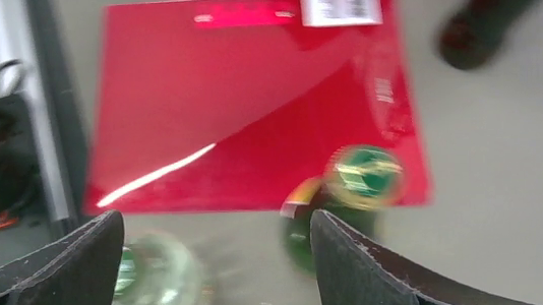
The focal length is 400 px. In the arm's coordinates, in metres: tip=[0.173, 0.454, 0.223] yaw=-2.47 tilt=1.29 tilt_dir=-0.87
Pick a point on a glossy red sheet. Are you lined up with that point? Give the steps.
Glossy red sheet: at (238, 103)
Where the gripper would land if lowered straight down: (236, 287)
Offset right in the image ≈ 0.003 m
Offset up in the image ≈ 0.176 m
Image right, in the arm's axes = (cos(yaw), sin(yaw)) = (cos(-2.47), sin(-2.47)) = (-0.783, -0.622)
Image up, in the arm's axes = (-sin(yaw), cos(yaw)) = (0.622, -0.783)
Move = offset right · image right + offset up · image up = 0.003 · (-0.783, -0.622) + 0.176 · (0.622, -0.783) = (0.107, -0.140) m
Target = tip + move = (0.173, 0.454) + (0.107, -0.140) = (0.280, 0.314) m
Length of the move = √(0.107² + (-0.140)²) = 0.176 m
Lined up (within 0.02 m)? 0.176 ≥ 0.02, so no
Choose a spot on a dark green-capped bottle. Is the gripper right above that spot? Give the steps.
Dark green-capped bottle: at (360, 185)
Where the gripper would land if lowered straight down: (236, 287)
Offset right in the image ≈ 0.061 m
Offset up in the image ≈ 0.020 m
Image right, in the arm's axes = (cos(yaw), sin(yaw)) = (cos(-2.47), sin(-2.47)) = (-0.783, -0.622)
Image up, in the arm's axes = (-sin(yaw), cos(yaw)) = (0.622, -0.783)
Move = offset right · image right + offset up · image up = 0.061 · (-0.783, -0.622) + 0.020 · (0.622, -0.783) = (-0.035, -0.054) m
Target = tip + move = (0.173, 0.454) + (-0.035, -0.054) = (0.138, 0.400) m
Length of the move = √((-0.035)² + (-0.054)²) = 0.064 m
Lined up (within 0.02 m)? 0.064 ≥ 0.02, so no
